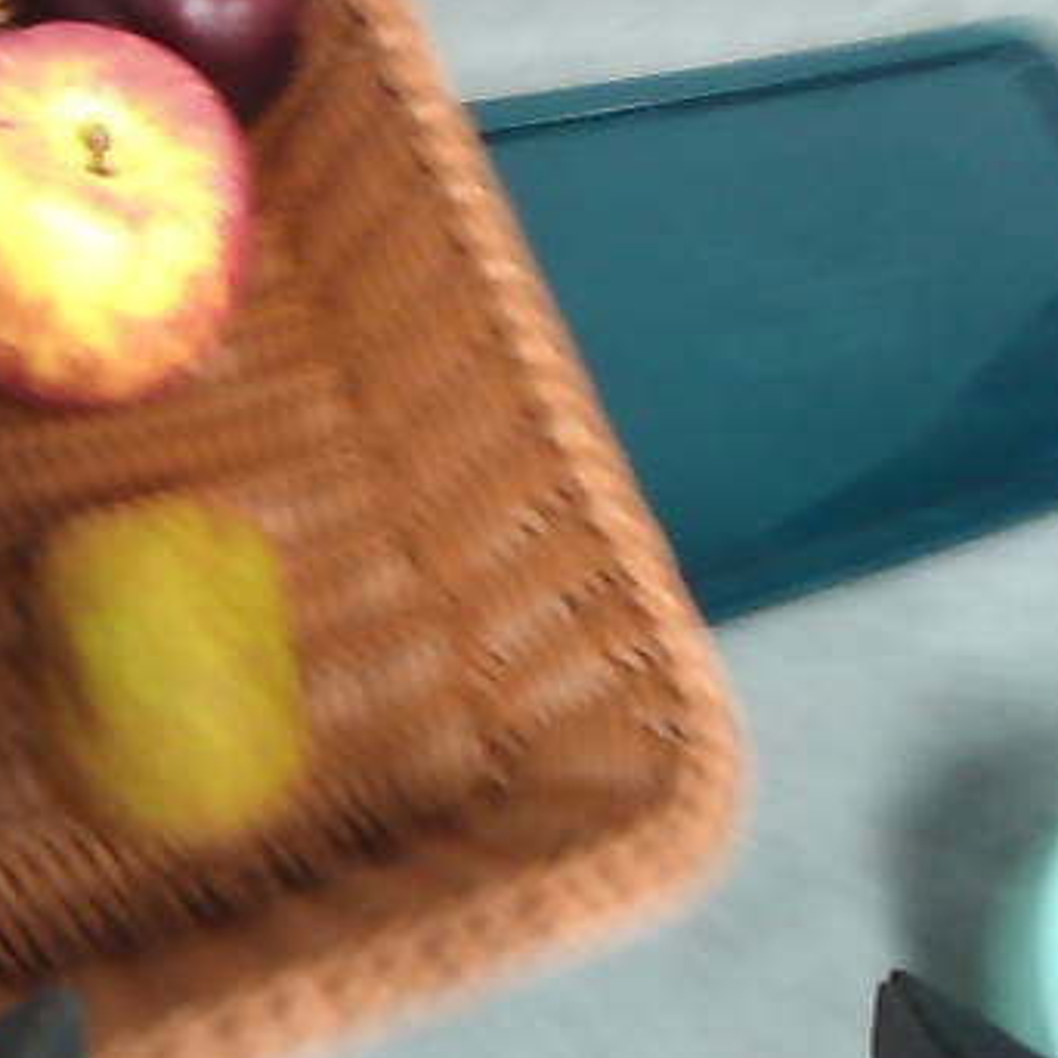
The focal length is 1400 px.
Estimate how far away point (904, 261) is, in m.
0.44
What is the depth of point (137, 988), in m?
0.27
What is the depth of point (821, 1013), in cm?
34.8
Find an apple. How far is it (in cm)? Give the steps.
Location: (78, 208)
Endpoints: (78, 23), (78, 406)
Span in the image = 406 - 23 = 383 px
Actual span: about 7.7 cm
Depth = focal length * actual span / span in the image = 1400 * 7.7 / 383 = 28.1 cm
